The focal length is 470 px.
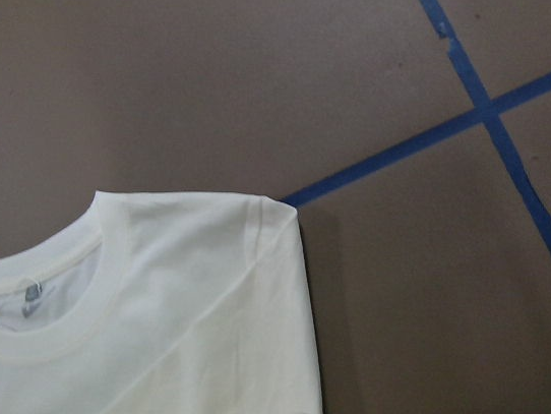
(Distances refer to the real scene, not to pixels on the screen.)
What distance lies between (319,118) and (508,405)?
0.21 m

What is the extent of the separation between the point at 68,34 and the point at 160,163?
0.14 meters

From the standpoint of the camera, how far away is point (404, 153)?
309 millimetres

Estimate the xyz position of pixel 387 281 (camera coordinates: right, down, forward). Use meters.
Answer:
(0.072, 0.048, 0.306)

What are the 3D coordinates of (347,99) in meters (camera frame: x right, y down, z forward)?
(0.049, -0.073, 0.320)

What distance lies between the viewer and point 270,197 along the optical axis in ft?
1.08

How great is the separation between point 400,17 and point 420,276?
0.17m

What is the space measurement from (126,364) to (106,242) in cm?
9.1

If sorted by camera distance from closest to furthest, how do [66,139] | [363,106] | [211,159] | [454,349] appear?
[454,349], [363,106], [211,159], [66,139]

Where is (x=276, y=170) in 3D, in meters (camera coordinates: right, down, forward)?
(0.000, -0.026, 0.330)

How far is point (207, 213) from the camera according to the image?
1.097 feet

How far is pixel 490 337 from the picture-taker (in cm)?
28.8

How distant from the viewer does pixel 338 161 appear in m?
0.32

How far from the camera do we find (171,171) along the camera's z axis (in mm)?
351

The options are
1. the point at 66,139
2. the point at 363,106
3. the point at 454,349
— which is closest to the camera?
the point at 454,349

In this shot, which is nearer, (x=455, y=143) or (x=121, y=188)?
(x=455, y=143)

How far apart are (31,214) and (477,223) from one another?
1.102 feet

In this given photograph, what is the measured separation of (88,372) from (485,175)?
1.025 ft

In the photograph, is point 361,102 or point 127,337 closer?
point 361,102

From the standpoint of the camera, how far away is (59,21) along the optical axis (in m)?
0.39

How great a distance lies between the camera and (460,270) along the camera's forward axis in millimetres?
295

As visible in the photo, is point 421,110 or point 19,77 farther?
point 19,77

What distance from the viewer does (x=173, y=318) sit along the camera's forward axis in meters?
0.34
